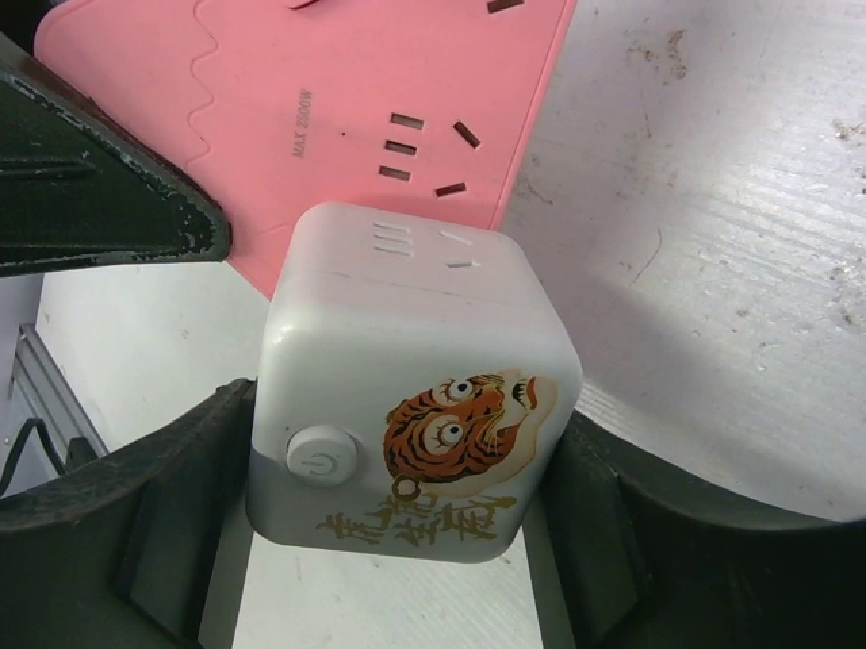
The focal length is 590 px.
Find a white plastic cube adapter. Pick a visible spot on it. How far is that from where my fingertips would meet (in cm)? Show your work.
Where the fingertips would meet: at (389, 395), depth ≈ 14.9 cm
White plastic cube adapter: at (420, 371), depth ≈ 9.8 cm
Ahead = object depth − fingertip depth = 9.8 − 14.9 = -5.1 cm
Right of the fingertips ≈ 0.6 cm
Down from the fingertips ≈ -1.0 cm
Straight-line distance = √(ahead² + right² + down²) = √((-5.1)² + 0.6² + (-1.0)²) = 5.2 cm
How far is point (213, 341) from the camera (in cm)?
35.8
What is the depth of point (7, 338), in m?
0.609
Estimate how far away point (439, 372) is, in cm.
9.8
